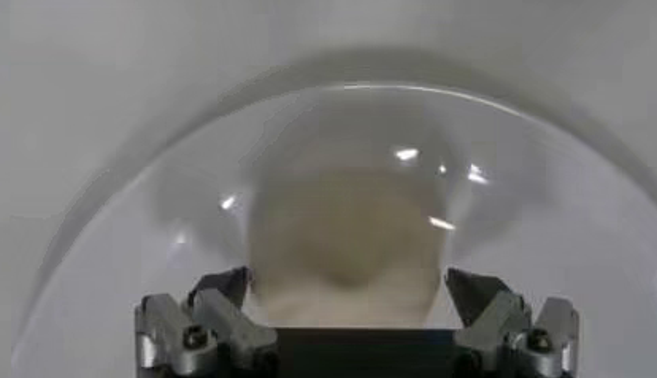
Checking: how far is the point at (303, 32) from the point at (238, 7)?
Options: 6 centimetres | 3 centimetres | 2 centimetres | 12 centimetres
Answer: 3 centimetres
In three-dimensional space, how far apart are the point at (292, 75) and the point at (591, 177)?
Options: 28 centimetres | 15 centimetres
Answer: 15 centimetres
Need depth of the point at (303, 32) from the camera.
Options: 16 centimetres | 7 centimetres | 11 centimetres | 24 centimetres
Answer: 24 centimetres
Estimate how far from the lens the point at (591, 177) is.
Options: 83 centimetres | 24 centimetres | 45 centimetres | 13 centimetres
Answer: 24 centimetres
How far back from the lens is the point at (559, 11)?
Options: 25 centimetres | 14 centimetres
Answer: 25 centimetres
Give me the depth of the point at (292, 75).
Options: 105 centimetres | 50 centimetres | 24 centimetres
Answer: 24 centimetres
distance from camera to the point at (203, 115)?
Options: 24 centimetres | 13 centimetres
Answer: 24 centimetres
